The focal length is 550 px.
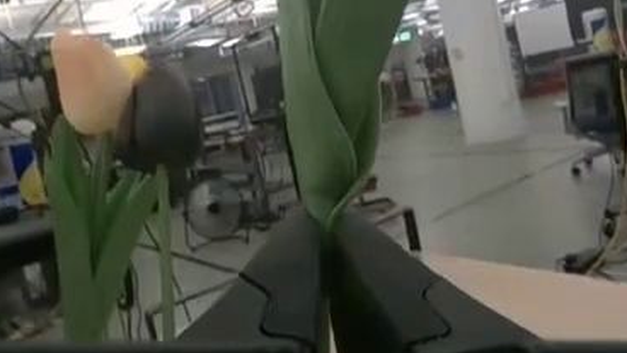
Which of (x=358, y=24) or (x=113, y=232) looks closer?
(x=358, y=24)

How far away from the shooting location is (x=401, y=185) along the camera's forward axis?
494.4cm

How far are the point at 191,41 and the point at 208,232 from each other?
1681 mm

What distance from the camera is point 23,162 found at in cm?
126.1

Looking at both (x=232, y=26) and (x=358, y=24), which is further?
(x=232, y=26)

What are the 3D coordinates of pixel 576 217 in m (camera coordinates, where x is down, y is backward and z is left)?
(0.232, -3.404, -1.537)

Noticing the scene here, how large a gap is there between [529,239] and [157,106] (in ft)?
10.74

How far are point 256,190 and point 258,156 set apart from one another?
31.4 centimetres

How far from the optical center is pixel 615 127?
127.60 inches

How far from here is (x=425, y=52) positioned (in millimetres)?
5418

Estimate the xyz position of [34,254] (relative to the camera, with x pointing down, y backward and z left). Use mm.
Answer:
(143, -978, 507)

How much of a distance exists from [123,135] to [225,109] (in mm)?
4917

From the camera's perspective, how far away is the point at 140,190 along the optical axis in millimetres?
236

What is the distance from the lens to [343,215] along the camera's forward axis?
101mm

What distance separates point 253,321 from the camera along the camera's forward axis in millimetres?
64

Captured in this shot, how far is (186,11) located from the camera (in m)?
4.70

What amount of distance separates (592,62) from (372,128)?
3.32m

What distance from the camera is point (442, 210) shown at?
4.05 metres

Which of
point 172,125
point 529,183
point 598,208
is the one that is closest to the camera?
point 172,125

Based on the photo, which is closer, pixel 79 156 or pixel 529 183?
pixel 79 156

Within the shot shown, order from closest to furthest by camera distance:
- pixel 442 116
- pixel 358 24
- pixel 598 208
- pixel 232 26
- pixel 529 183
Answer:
1. pixel 358 24
2. pixel 598 208
3. pixel 529 183
4. pixel 232 26
5. pixel 442 116

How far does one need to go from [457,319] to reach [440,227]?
3793 millimetres

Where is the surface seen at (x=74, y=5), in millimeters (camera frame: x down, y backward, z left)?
(-1381, -4248, 1946)
